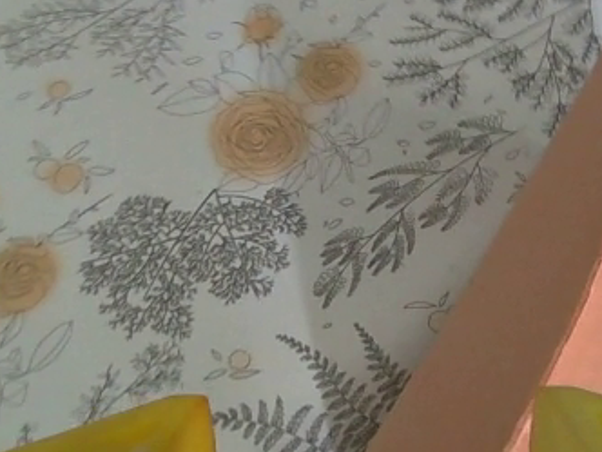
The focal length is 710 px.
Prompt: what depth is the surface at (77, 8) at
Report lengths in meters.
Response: Its depth is about 0.320 meters.

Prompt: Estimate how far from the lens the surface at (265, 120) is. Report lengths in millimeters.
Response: I'd estimate 294 millimeters.

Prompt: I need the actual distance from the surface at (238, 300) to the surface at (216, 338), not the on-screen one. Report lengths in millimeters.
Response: I'd say 16 millimeters.

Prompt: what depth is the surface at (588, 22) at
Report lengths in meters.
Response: Around 0.303 meters.

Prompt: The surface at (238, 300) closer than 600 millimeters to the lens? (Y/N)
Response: Y

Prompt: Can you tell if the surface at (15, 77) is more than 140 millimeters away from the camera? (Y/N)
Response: Y

